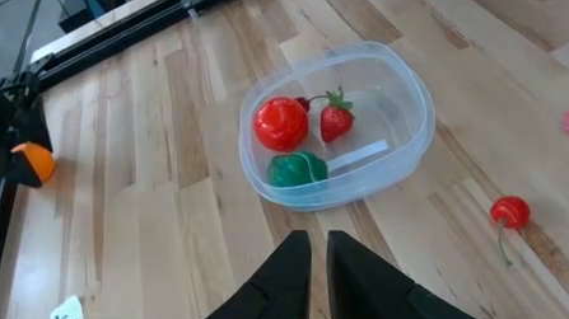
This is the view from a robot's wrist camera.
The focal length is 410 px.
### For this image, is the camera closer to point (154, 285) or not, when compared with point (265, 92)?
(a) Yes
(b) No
(a)

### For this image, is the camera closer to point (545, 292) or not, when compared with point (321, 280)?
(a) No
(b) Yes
(b)

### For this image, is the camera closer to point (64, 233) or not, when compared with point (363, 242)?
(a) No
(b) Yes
(a)

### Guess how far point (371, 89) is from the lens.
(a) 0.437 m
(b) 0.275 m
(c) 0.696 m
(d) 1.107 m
(a)

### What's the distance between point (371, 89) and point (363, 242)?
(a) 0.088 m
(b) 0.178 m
(b)

